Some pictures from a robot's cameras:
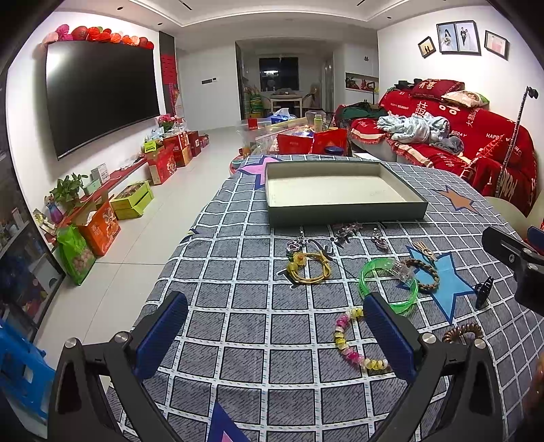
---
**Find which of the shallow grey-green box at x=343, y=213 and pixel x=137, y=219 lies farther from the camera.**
Pixel x=137, y=219.

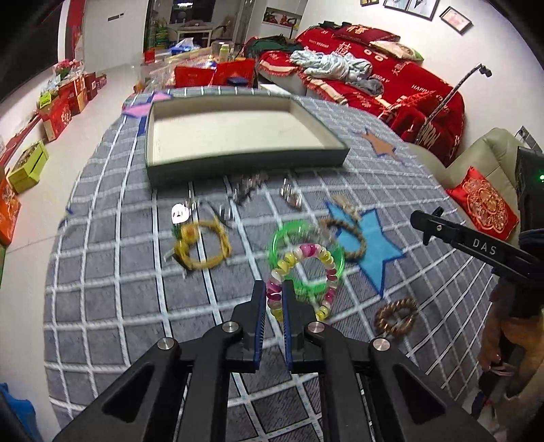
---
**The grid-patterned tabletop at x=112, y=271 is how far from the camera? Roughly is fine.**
148 millimetres.

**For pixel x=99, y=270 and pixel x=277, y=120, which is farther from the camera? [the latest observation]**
Pixel x=277, y=120.

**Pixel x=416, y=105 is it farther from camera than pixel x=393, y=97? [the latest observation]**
Nope.

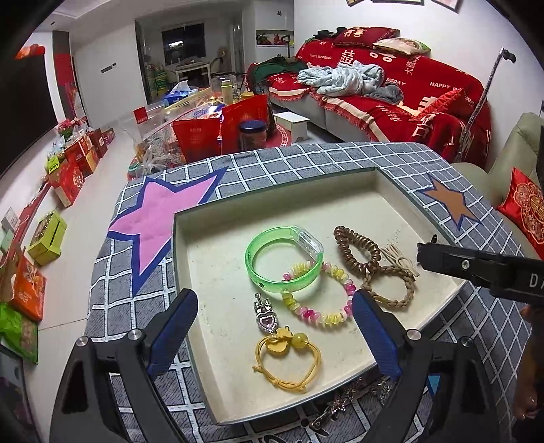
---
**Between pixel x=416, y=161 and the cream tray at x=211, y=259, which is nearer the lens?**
The cream tray at x=211, y=259.

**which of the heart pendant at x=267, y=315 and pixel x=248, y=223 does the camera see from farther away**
Pixel x=248, y=223.

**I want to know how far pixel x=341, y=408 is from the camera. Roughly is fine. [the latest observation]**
116 millimetres.

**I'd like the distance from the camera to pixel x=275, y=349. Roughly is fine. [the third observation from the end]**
170 millimetres.

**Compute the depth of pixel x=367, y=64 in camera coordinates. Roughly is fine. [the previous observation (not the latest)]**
1292 millimetres.

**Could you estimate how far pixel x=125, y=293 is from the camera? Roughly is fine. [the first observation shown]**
863 millimetres.

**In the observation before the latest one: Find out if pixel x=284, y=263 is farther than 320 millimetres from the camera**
Nope.

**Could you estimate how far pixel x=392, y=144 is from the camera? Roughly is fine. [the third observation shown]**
416 millimetres.

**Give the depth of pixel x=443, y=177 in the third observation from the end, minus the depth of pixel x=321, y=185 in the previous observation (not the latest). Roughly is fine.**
216 millimetres.

